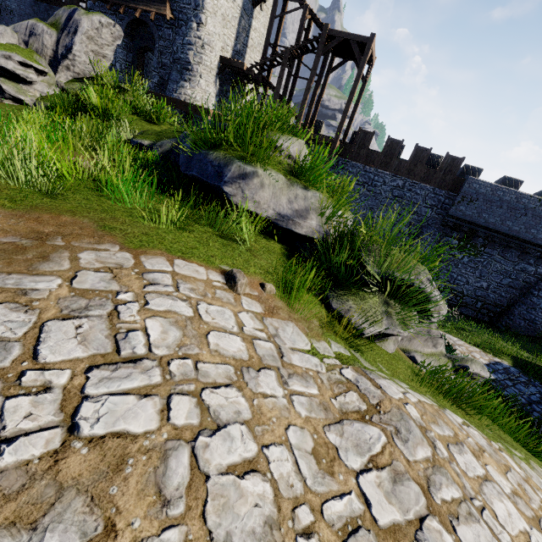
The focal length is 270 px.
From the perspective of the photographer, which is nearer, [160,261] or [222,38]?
[160,261]

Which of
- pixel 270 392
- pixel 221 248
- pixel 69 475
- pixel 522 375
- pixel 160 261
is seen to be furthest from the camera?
pixel 522 375

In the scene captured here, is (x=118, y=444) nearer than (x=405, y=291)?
Yes

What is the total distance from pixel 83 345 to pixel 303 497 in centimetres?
144

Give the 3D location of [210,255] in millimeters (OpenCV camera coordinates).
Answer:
(-717, -185, 3207)

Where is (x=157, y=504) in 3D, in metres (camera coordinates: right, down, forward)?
(-0.44, 0.91, 1.05)

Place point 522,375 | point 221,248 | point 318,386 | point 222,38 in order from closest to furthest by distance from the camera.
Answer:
point 318,386 → point 221,248 → point 522,375 → point 222,38

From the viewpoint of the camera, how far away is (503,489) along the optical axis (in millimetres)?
2230

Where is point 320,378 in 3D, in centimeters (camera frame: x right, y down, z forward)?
(44, 95, 238)

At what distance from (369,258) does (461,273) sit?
20101 millimetres

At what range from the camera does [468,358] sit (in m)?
5.42

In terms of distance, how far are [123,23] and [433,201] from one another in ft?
81.6

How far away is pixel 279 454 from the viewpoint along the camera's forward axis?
4.95ft

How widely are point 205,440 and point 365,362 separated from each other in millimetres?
2265

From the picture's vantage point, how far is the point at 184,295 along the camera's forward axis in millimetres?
2305

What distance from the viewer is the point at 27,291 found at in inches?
69.8

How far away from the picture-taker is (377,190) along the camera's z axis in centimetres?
2011

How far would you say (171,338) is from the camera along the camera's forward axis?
181 cm

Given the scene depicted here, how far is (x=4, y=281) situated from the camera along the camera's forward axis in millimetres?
1793

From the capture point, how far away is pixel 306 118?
20.9m

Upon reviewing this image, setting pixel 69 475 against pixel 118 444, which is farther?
pixel 118 444

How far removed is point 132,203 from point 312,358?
120 inches

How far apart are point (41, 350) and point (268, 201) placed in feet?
11.1
